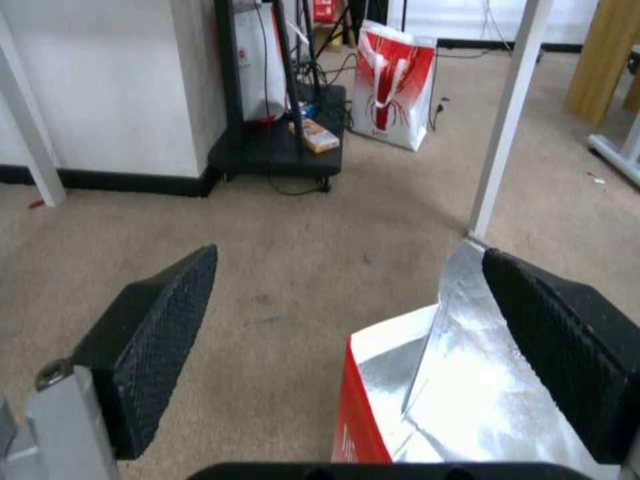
Query: How far is the spot at pixel (121, 262) from me, looking through this camera?
A: 48.3 in B: 12.5 in C: 30.7 in D: 19.6 in
Result: C
Query: checking depth order, the spot at pixel (624, 63) or the spot at pixel (266, 95) nearer the camera?
A: the spot at pixel (266, 95) B: the spot at pixel (624, 63)
Result: A
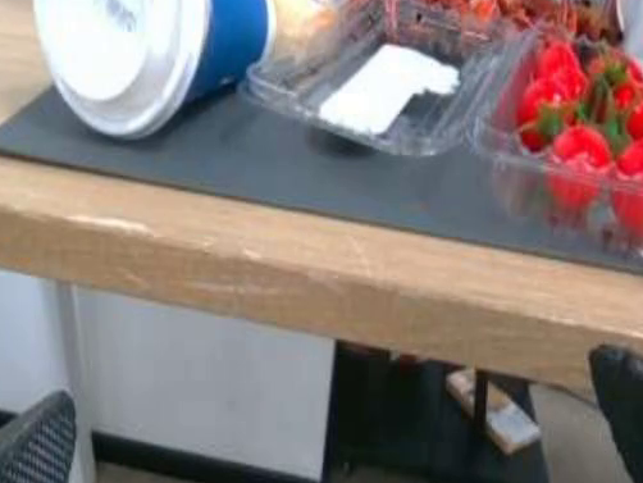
Query: How far is the spot at pixel (472, 162) from me, looking through this camera?
A: 21.2 in B: 12.0 in C: 37.7 in D: 6.7 in
Result: B
Query: checking depth order, the spot at pixel (8, 475) or the spot at pixel (281, 264) nearer the camera?
A: the spot at pixel (281, 264) B: the spot at pixel (8, 475)
Result: B
